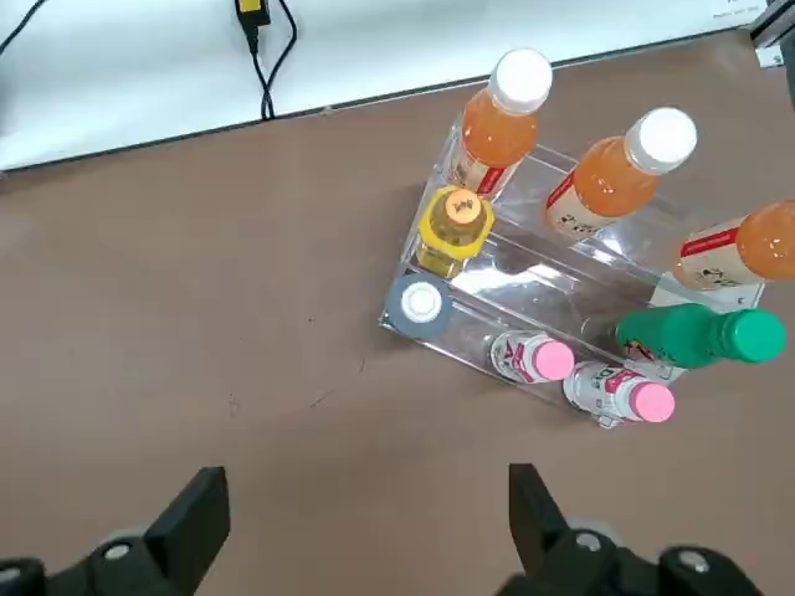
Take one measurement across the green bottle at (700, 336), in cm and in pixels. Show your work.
Physical size ≈ 5.7 cm
Opposite edges: (700, 306), (700, 365)
Size in pixels = 365 - 306 = 59 px
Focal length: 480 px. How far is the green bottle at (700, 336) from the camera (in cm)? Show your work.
Depth = focal length · physical size / size in pixels = 480 · 5.7 / 59 = 46.4 cm
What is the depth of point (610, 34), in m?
0.71
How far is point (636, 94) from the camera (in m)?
0.71
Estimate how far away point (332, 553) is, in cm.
66.3
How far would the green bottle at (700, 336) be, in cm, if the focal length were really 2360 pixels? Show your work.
Depth = focal length · physical size / size in pixels = 2360 · 5.7 / 59 = 228.0 cm
